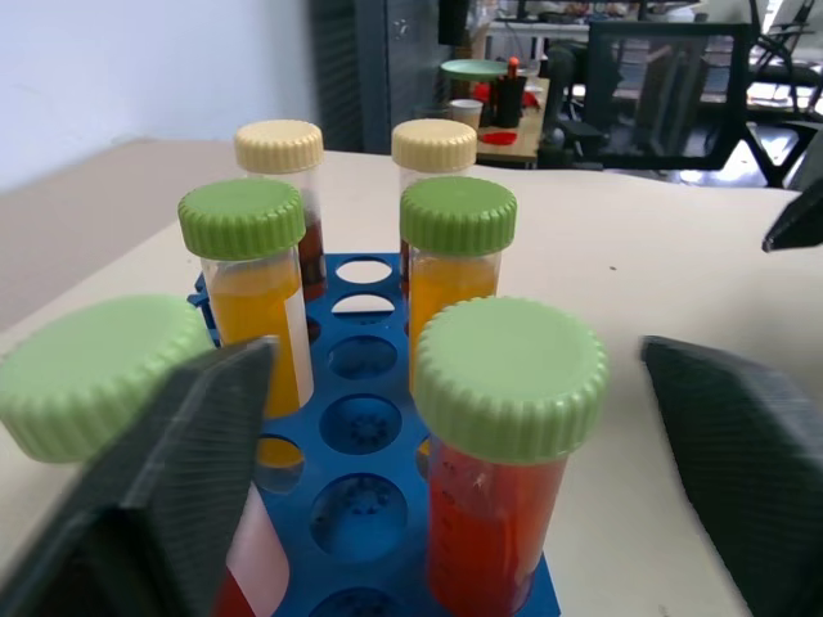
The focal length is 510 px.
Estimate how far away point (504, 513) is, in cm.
9.7
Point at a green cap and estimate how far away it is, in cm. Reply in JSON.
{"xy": [509, 372], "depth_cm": 8.7}
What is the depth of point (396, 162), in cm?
20.6
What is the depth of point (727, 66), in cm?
100.5
